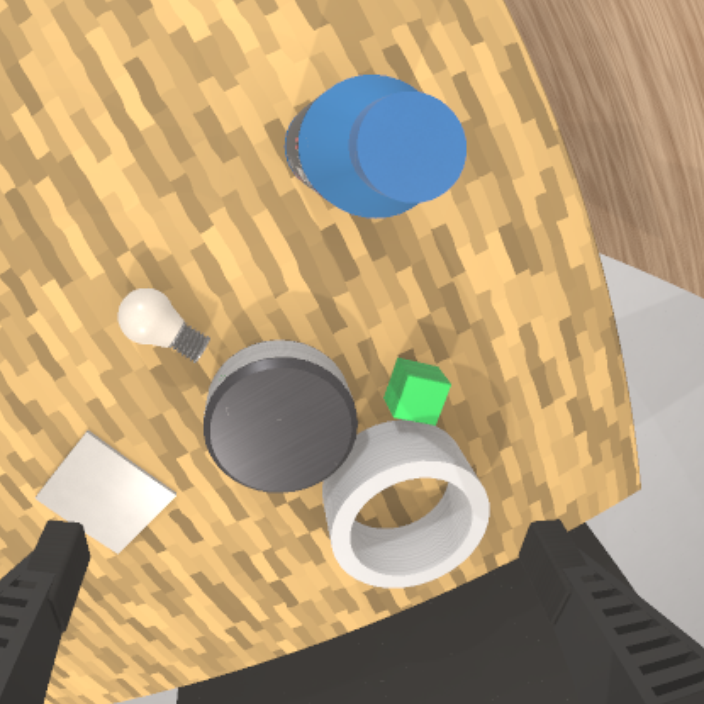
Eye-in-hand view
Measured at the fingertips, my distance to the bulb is 193 mm.
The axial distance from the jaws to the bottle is 63 mm.
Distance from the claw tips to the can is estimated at 186 mm.
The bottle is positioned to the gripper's right.
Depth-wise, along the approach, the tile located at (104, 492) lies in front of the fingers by 198 mm.
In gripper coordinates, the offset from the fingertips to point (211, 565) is 51 mm left, 211 mm down and 200 mm forward.
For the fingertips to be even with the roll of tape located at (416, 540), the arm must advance 187 mm.
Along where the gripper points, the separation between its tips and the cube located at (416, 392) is 183 mm.
